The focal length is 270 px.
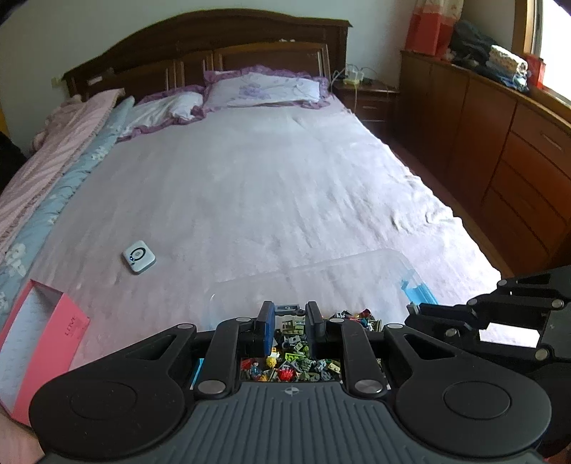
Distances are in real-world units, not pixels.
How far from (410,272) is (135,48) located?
2.029m

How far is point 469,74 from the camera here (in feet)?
3.369

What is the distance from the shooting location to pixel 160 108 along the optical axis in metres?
1.245

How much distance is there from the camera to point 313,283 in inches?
19.34

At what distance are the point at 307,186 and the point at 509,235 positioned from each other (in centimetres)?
113.6

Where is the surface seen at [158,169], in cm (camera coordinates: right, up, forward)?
(-48.1, 27.3, 84.9)

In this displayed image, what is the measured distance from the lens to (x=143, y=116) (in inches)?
48.21

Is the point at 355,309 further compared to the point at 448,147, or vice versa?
the point at 448,147

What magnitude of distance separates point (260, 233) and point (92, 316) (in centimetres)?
41.8

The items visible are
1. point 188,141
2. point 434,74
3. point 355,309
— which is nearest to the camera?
point 355,309

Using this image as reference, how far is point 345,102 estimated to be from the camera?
4.897 feet

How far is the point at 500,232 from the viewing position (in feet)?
3.635

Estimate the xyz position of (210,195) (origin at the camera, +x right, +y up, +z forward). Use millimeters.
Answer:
(-226, 137, 707)

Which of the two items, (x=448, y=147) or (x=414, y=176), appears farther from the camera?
(x=448, y=147)

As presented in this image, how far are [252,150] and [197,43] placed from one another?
1.177 metres

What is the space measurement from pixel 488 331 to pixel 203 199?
0.748 meters

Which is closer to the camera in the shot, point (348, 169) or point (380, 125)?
point (348, 169)

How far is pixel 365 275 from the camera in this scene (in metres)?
0.502

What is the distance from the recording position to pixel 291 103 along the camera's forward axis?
1.319 m

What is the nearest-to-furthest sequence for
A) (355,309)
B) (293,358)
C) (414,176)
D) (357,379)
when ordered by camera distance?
(357,379) < (293,358) < (355,309) < (414,176)

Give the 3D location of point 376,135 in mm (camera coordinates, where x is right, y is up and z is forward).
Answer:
(599, 777, 1711)

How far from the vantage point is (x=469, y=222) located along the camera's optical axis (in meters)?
1.327

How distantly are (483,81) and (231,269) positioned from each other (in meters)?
1.532
